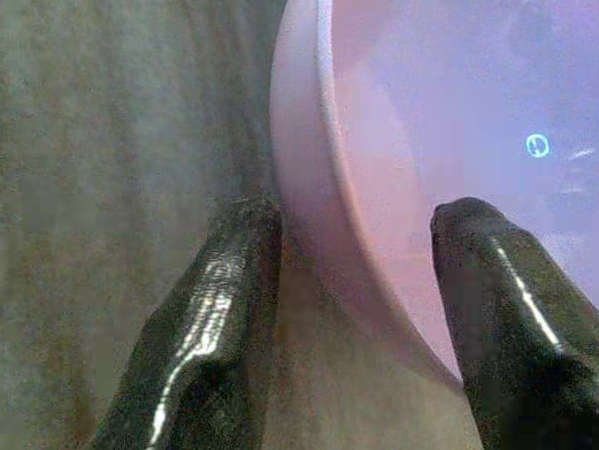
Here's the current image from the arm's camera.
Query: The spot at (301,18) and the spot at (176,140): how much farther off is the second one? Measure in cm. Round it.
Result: 2 cm farther.
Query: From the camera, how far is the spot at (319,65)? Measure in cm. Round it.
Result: The depth is 8 cm.
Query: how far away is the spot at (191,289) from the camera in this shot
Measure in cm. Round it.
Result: It's roughly 7 cm from the lens.
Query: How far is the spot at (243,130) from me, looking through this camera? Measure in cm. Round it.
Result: The camera is 12 cm from the spot at (243,130).
